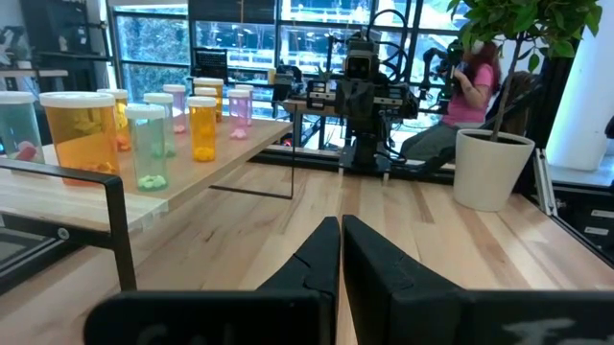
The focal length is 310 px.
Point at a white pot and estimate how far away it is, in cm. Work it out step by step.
Location: (491, 162)
Edge pixels: (484, 210), (495, 142)
Size in the image = sqrt((495 - 484)**2 + (210 - 142)**2) = 69 px
Actual size ~ 13.5 cm
Distance = focal length * actual size / size in the image = 310 * 13.5 / 69 = 60.7 cm
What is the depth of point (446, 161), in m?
0.728
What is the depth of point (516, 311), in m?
0.035
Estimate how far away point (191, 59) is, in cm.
421.1
